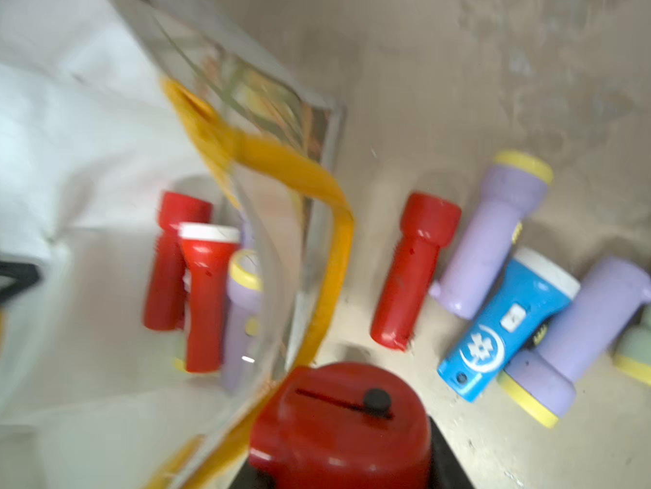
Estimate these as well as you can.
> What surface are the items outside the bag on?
They are on a plain beige-grey surface with some worn marks.
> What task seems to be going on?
Flashlights seem to be getting packed into or taken out of a bag.
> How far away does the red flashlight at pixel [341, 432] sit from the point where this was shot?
0.07 m
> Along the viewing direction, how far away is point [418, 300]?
0.26 m
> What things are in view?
There are red, purple and blue flashlights, a white bag with yellow handles, and part of a red gripper.
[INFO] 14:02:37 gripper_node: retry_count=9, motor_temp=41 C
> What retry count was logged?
The logged retry count was 9.
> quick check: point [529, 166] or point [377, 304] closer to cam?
point [529, 166]
